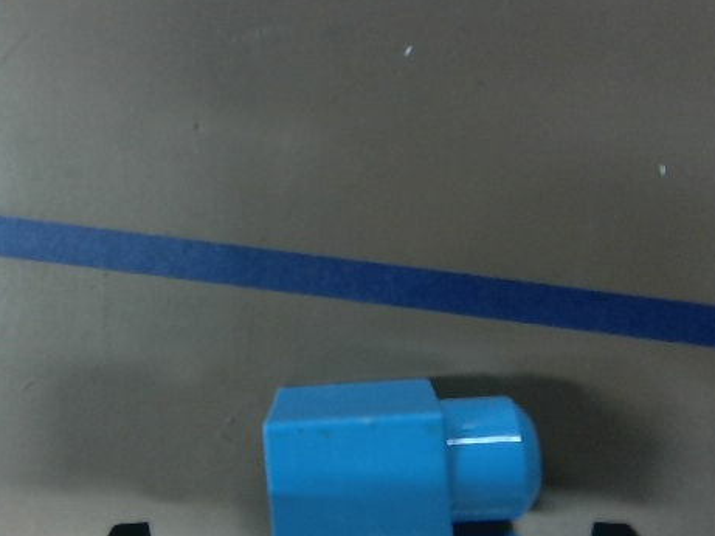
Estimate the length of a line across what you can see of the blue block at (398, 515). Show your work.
Physical size: about 5.4 cm
Opposite edges: (271, 520), (521, 512)
Size in pixels = sqrt((521 - 271)^2 + (520 - 512)^2) = 250 px
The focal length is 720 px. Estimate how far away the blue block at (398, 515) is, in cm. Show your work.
Distance from the camera = focal length * physical size / size in pixels = 720 * 5.4 / 250 = 15.6 cm
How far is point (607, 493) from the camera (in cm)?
17.8
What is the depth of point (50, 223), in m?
0.177
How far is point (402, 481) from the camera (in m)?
0.148
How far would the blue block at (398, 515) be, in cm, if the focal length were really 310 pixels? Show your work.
Distance from the camera = focal length * physical size / size in pixels = 310 * 5.4 / 250 = 6.7 cm
